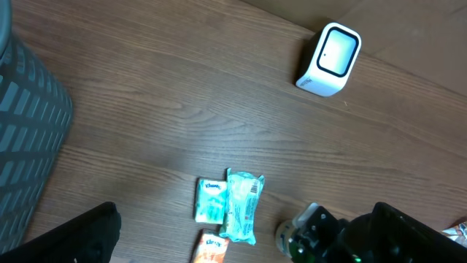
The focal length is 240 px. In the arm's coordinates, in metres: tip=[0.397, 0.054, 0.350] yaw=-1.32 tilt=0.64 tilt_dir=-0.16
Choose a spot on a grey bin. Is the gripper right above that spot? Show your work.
Grey bin: at (36, 105)
Where the gripper would land: (178, 172)
Gap right in the image ≈ -0.166 m
Gap up in the image ≈ 0.081 m
Image right, in the arm's axes = (cos(yaw), sin(yaw)) = (cos(-1.32), sin(-1.32)) = (0.248, -0.969)
Image up, in the arm's axes = (-sin(yaw), cos(yaw)) = (0.969, 0.248)
Move = gap right * image right + gap up * image up = -0.166 * (0.248, -0.969) + 0.081 * (0.969, 0.248) = (0.037, 0.181) m
New position = tip + move = (0.397, 0.054) + (0.037, 0.181) = (0.434, 0.235) m
Distance to move = sqrt(0.037^2 + 0.181^2) = 0.185 m
Lined up (within 0.02 m)? 0.185 >= 0.02, so no
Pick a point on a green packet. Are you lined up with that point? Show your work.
Green packet: at (245, 185)
Where the gripper would land: (178, 172)
Gap right in the image ≈ 0.122 m
Gap up in the image ≈ -0.023 m
Image right, in the arm's axes = (cos(yaw), sin(yaw)) = (cos(-1.32), sin(-1.32)) = (0.248, -0.969)
Image up, in the arm's axes = (-sin(yaw), cos(yaw)) = (0.969, 0.248)
Move = gap right * image right + gap up * image up = 0.122 * (0.248, -0.969) + (-0.023) * (0.969, 0.248) = (0.008, -0.124) m
New position = tip + move = (0.397, 0.054) + (0.008, -0.124) = (0.405, -0.070) m
Distance to move = sqrt(0.008^2 + (-0.124)^2) = 0.124 m
Lined up (within 0.02 m)? 0.124 >= 0.02, so no
